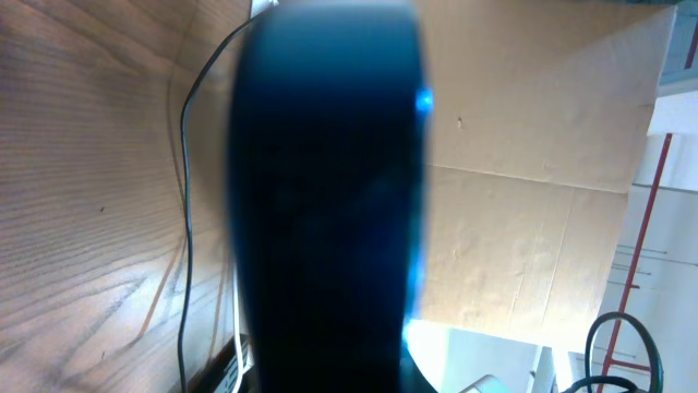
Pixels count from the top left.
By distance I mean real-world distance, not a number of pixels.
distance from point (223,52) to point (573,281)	913 millimetres
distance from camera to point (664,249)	3072 millimetres
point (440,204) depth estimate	898 millimetres
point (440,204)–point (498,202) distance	143 millimetres
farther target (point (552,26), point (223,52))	point (552,26)
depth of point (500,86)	839 millimetres
